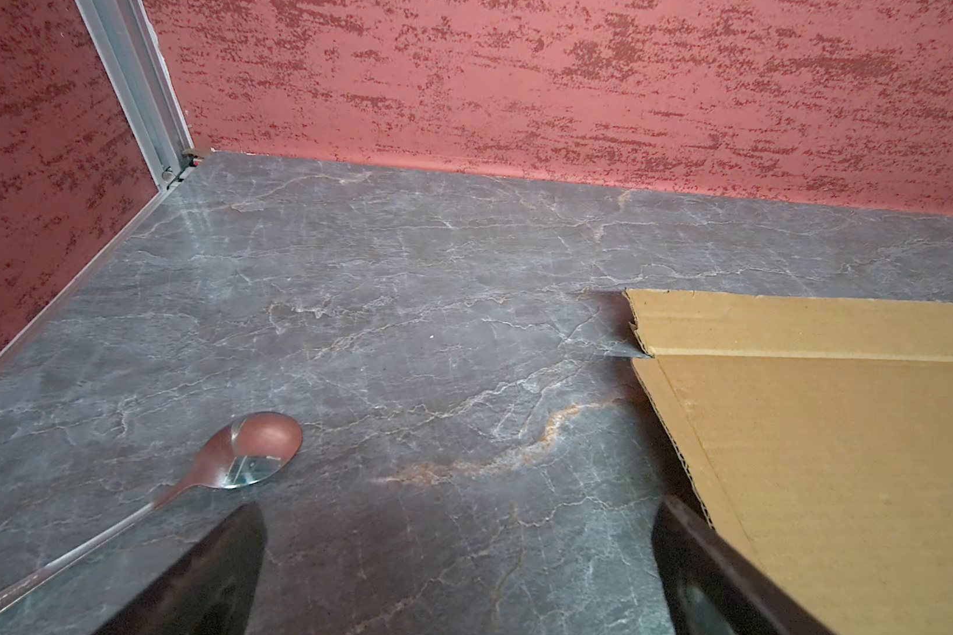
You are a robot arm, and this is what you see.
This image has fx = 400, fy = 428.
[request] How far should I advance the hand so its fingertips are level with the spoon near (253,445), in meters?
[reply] Approx. 0.083 meters.
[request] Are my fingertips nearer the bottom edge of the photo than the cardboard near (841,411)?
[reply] Yes.
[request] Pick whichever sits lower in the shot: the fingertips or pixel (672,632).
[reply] In the shot, pixel (672,632) appears lower than the fingertips.
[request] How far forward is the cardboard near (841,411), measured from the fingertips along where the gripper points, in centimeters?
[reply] I'd say 12.7 centimeters.
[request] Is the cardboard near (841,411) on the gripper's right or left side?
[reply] Right, no doubt.
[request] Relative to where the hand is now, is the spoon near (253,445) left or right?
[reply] Left, no doubt.
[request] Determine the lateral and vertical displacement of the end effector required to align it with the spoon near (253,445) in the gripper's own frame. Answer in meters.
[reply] Move the gripper 0.098 meters left and 0.060 meters down.
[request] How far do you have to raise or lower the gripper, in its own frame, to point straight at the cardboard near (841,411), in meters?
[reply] Move 0.082 meters down.
